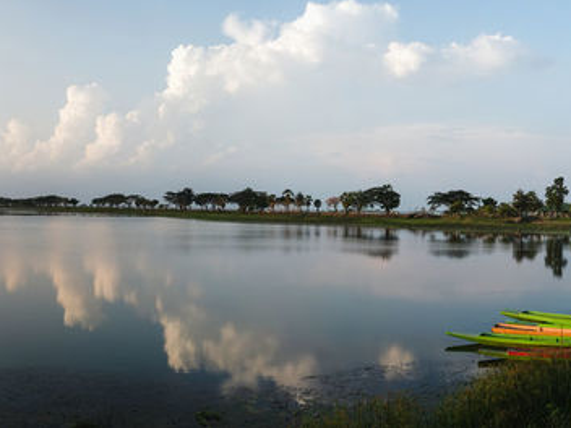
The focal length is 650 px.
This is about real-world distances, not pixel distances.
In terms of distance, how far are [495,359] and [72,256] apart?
32265 millimetres

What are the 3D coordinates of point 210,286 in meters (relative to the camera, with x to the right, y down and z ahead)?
(-3.97, 3.56, 32.28)

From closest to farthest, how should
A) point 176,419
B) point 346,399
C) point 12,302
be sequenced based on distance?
1. point 176,419
2. point 346,399
3. point 12,302

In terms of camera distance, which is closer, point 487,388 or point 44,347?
point 487,388

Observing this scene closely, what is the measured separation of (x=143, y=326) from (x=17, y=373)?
6.93 m

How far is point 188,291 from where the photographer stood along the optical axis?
3004 centimetres

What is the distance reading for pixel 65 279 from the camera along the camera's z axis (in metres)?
31.6

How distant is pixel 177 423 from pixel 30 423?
271 centimetres

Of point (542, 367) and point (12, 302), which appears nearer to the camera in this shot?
point (542, 367)

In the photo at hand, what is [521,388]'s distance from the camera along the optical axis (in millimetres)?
13230

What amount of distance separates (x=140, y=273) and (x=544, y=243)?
53.5m

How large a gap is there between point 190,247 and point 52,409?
46.9 metres

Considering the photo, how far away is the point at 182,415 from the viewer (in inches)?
485

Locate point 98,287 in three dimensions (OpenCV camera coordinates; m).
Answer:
(-8.90, 3.49, 29.42)

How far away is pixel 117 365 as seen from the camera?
15.7 metres

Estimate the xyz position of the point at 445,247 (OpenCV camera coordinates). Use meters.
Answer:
(14.22, 3.19, 69.49)

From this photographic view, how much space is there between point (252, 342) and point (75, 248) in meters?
36.1

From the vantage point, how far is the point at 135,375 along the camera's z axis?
14.9 meters

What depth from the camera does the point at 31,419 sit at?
11.2 metres

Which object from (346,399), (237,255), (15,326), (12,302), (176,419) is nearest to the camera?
(176,419)

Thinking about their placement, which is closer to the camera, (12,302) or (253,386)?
(253,386)

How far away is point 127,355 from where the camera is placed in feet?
55.1

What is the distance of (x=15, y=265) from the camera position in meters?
36.9
